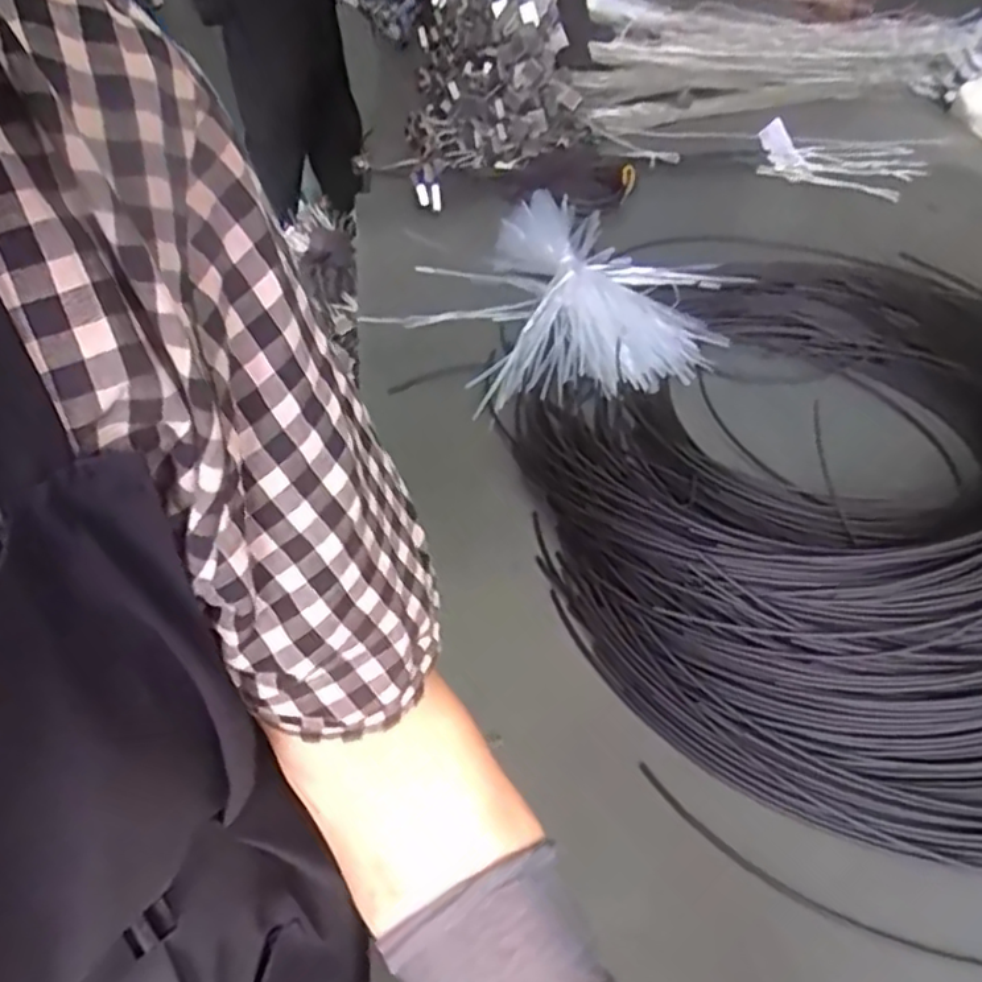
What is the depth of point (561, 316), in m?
0.926
